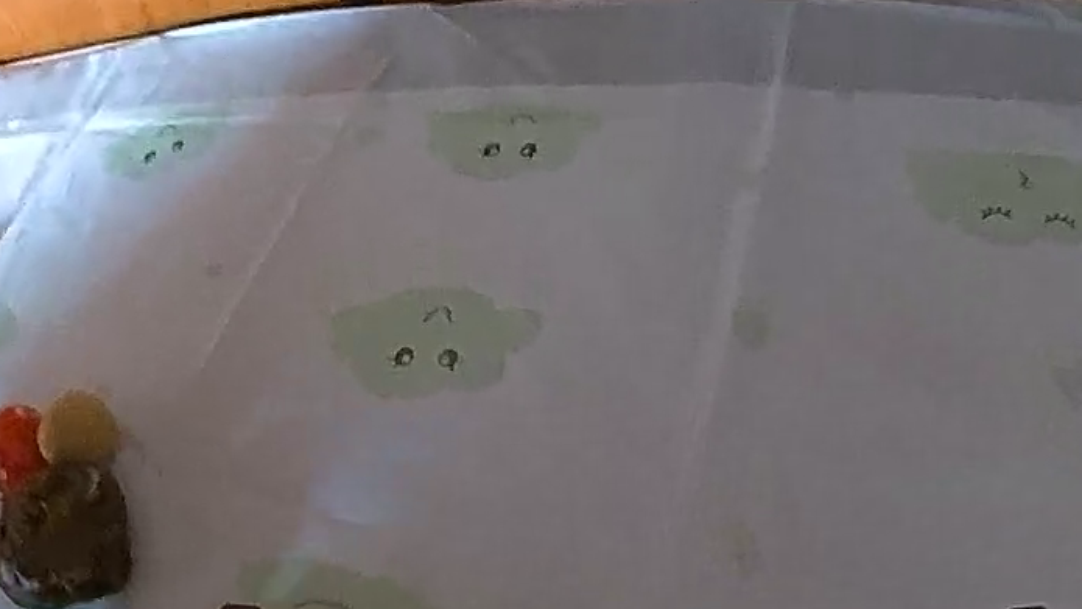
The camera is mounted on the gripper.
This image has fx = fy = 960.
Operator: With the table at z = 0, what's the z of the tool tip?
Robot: 0.087 metres
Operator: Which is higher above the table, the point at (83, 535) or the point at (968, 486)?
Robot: the point at (83, 535)
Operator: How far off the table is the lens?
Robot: 0.209 metres
